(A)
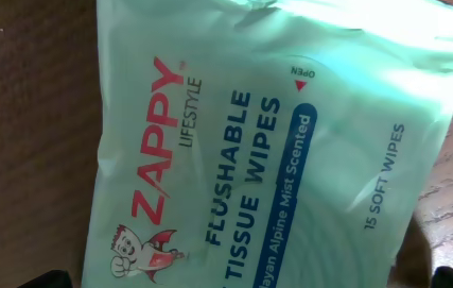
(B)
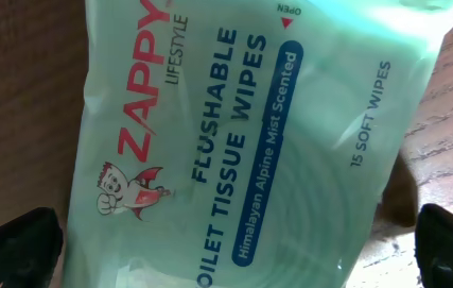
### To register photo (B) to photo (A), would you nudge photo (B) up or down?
Down.

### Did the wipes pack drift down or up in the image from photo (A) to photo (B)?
Up.

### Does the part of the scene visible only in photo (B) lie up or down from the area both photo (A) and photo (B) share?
Down.

